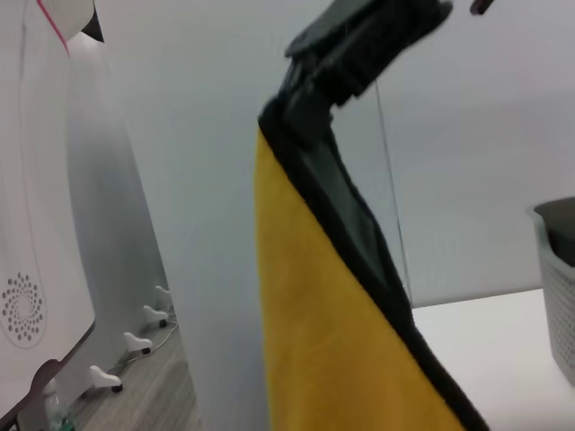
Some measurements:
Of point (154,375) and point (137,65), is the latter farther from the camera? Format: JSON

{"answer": false}

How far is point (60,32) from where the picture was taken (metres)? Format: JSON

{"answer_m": 0.46}

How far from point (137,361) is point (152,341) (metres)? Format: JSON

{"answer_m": 0.20}

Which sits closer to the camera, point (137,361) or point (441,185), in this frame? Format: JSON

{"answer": "point (441,185)"}

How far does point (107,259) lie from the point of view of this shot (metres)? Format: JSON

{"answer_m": 2.83}

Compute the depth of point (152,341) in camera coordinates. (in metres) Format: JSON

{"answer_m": 2.94}

